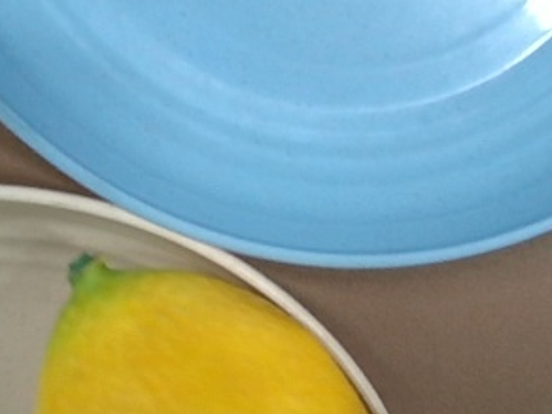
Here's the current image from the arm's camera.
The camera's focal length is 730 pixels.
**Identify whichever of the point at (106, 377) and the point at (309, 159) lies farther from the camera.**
The point at (309, 159)

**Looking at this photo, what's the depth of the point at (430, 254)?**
14.7 centimeters

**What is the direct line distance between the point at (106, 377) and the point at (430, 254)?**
6.7 centimeters

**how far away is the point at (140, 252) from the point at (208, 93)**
3.7 centimeters

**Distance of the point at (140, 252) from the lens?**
15.4 centimeters

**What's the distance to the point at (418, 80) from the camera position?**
16.3 centimeters

